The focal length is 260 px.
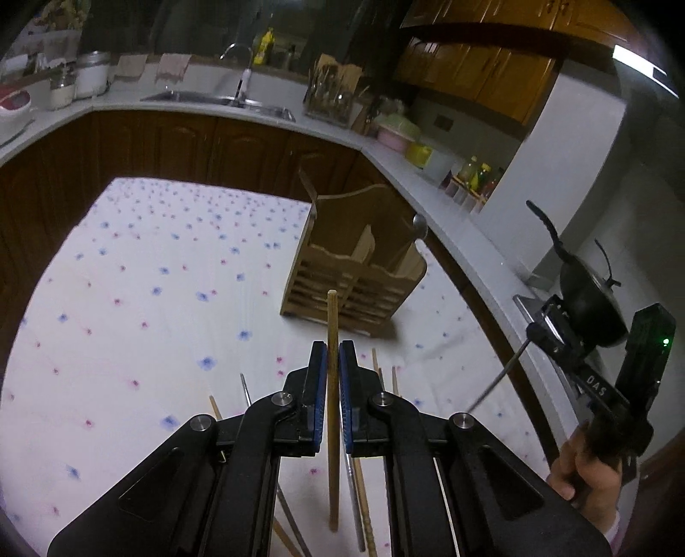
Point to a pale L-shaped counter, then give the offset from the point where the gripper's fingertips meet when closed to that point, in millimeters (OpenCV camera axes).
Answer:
(450, 223), offset (382, -219, 633)

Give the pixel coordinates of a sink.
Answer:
[223,101]

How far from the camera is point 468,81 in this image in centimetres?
84.0

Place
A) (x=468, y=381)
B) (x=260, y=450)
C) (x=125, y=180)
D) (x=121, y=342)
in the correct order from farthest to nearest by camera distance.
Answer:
(x=125, y=180)
(x=468, y=381)
(x=121, y=342)
(x=260, y=450)

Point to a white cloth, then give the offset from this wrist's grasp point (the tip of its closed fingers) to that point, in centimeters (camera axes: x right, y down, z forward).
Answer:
[141,300], offset (-23.2, -1.1, 13.7)

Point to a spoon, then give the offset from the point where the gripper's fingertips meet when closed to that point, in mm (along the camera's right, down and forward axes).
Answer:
(421, 227), offset (123, -107, 206)

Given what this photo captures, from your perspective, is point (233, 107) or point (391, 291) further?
point (233, 107)

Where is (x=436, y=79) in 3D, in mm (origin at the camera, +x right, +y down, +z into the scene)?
(579, -1094, 1036)

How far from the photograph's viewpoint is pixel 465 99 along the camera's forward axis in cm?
95.0

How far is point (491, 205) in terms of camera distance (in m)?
0.850

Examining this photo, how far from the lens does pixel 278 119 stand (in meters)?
1.041

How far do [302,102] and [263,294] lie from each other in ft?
5.071

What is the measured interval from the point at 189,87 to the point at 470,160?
66.50 inches

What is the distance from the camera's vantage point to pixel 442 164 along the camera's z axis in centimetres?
106.5

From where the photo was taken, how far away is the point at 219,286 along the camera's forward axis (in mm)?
335

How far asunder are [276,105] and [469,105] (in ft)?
3.885

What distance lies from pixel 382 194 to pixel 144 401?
34.6 centimetres

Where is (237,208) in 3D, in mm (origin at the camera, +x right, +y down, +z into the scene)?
(-182, -145, 485)

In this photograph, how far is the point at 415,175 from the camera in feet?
3.708

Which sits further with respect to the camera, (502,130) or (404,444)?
(502,130)

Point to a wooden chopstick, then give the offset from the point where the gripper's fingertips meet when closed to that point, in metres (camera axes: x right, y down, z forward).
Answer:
(333, 407), offset (0.002, 0.023, -0.019)

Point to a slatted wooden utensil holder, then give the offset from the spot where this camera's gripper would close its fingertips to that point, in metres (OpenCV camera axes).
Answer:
[355, 279], offset (0.030, -0.038, 0.170)

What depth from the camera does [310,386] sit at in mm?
81
